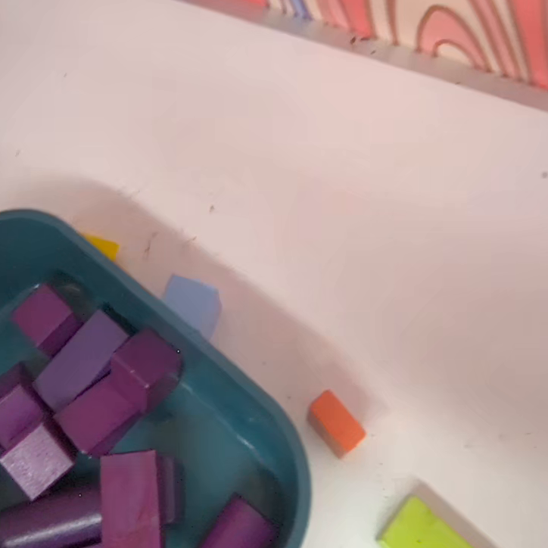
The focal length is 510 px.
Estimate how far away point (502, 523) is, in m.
0.272
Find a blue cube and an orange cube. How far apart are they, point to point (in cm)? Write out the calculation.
Blue cube: at (191, 297), depth ≈ 30.8 cm
Orange cube: at (332, 421), depth ≈ 27.2 cm
Gap in the image plane ≈ 10.0 cm
Depth gap = 30.8 - 27.2 = 3.6 cm
Straight-line distance = √(gap in the image plane² + depth gap²) = √(10.0² + 3.6²) = 10.6 cm
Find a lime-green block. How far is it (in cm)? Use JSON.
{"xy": [423, 543], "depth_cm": 25.9}
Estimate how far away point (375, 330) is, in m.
0.320
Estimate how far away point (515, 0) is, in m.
0.357
